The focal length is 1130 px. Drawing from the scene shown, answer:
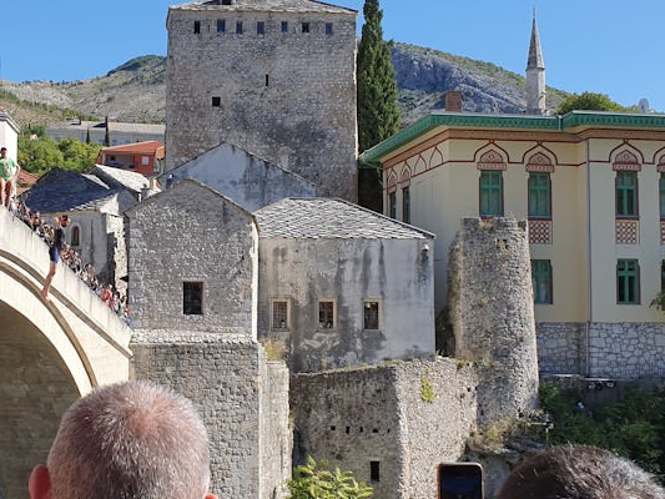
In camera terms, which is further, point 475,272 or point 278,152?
point 278,152

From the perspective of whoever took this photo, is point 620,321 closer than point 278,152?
Yes

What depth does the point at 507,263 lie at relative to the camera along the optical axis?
27.0 meters

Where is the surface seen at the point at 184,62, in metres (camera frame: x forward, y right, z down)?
(38.40, -5.07, -6.39)

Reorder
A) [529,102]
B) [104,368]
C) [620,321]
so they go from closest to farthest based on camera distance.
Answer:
1. [104,368]
2. [620,321]
3. [529,102]

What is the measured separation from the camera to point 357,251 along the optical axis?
26292 mm

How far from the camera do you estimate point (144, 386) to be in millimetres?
3121

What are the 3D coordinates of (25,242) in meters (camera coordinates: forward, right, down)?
(16.05, -4.44, -0.10)

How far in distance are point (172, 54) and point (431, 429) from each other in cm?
1826

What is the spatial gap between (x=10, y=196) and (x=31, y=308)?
1.86m

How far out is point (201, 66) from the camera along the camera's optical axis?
38.5 metres

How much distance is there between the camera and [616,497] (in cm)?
287

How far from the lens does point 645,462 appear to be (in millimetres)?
26928

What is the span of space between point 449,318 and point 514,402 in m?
2.48

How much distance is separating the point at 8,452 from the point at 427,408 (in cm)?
932

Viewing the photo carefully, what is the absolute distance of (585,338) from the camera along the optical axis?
29292 mm

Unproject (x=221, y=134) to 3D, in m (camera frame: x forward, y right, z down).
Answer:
(38.28, -3.77, -3.93)

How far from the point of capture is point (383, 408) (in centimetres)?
2495

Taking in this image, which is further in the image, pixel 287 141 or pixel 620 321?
pixel 287 141

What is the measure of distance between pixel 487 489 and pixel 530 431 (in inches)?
74.6

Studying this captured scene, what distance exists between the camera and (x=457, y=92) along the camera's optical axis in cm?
3647

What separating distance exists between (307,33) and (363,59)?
2394 millimetres

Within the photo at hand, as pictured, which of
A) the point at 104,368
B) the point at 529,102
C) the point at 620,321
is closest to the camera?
the point at 104,368
